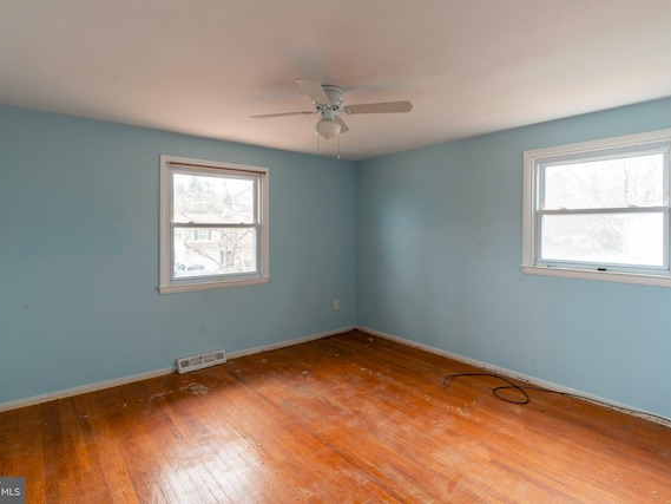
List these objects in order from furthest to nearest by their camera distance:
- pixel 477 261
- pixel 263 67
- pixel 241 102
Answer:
pixel 477 261 > pixel 241 102 > pixel 263 67

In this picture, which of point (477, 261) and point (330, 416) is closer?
point (330, 416)

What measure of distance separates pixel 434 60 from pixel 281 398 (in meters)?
2.75

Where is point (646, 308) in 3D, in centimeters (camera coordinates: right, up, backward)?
(237, -43, -288)

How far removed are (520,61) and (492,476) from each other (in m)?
2.42

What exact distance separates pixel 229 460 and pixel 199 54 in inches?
95.0

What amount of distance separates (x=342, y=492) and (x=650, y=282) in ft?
8.86

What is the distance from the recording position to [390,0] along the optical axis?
1566mm

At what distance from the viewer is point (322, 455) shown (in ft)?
7.61

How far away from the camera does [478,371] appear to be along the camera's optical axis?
3.78 m

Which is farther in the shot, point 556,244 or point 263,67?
point 556,244

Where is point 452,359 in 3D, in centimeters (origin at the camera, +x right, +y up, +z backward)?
(129, -120, -411)

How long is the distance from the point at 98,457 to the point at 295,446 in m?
1.23

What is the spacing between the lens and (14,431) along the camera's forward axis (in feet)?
8.08

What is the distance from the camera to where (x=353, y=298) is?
529 cm

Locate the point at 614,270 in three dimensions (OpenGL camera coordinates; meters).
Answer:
(2.26, -0.15, -3.04)

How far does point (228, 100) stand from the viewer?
2693 millimetres

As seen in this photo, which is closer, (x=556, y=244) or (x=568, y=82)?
(x=568, y=82)

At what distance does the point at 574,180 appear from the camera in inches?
131

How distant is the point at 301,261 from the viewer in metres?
4.67

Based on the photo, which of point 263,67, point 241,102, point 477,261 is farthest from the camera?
point 477,261

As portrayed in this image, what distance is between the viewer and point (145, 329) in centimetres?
345

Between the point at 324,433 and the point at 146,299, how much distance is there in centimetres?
212
